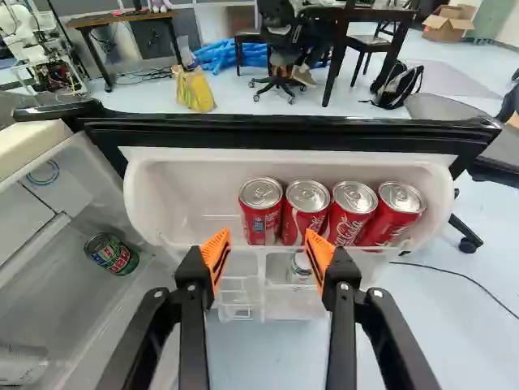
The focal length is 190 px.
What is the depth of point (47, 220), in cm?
28.4
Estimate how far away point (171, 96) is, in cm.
221.6
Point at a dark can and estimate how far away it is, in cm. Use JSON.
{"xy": [105, 248], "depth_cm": 41.4}
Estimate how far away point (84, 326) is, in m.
0.41
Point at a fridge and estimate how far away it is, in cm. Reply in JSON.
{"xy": [154, 180], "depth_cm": 24.5}
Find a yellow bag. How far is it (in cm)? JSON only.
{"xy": [193, 91], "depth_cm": 180.8}
